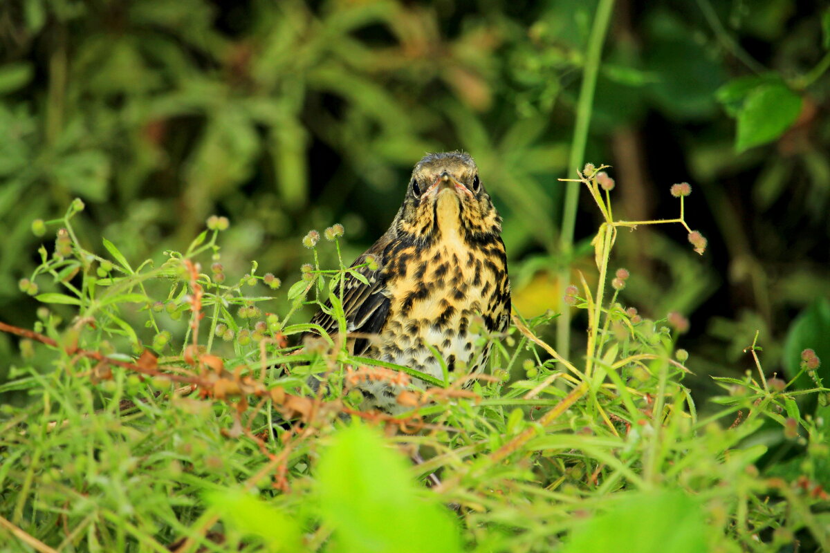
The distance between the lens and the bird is 64.5 centimetres.
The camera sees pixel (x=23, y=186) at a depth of 87.9 centimetres.
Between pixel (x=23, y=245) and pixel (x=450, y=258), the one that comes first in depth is pixel (x=450, y=258).
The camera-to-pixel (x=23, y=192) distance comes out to 88.8 centimetres.
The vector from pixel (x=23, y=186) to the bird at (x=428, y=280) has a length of 35.2 centimetres.
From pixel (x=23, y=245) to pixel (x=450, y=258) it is 34.8 centimetres.
